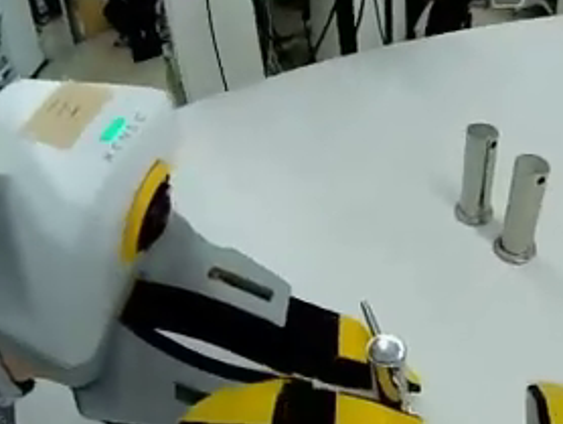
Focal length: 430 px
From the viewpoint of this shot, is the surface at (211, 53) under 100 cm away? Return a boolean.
False

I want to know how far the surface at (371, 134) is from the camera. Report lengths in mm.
Approximately 364 mm.

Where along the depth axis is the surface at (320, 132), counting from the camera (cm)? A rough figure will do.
It's about 38 cm away.

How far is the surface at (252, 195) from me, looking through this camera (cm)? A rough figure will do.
Depth: 33 cm.

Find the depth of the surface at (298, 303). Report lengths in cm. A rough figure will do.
It's about 17 cm away.

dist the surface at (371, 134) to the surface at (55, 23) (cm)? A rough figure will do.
roughly 543 cm

